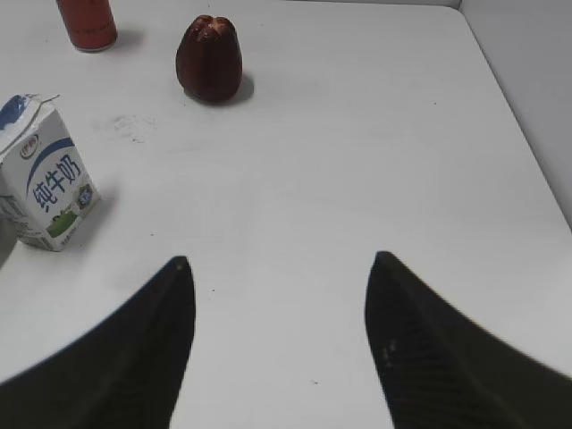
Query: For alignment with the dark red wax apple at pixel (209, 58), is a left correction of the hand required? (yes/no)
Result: Yes.
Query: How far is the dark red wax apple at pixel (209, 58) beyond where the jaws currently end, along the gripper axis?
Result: Approximately 31.2 centimeters.
